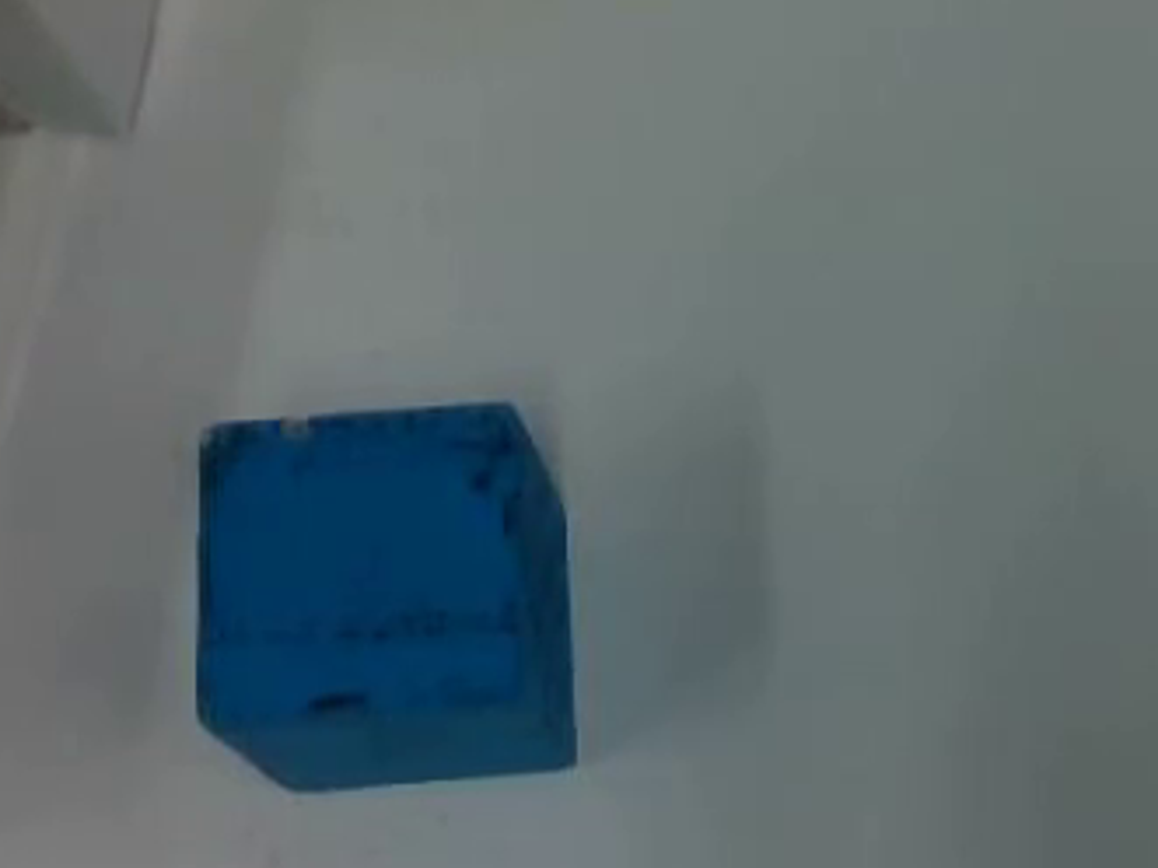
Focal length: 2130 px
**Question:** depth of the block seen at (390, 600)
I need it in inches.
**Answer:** 13.0

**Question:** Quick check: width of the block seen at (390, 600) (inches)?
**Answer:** 2.4

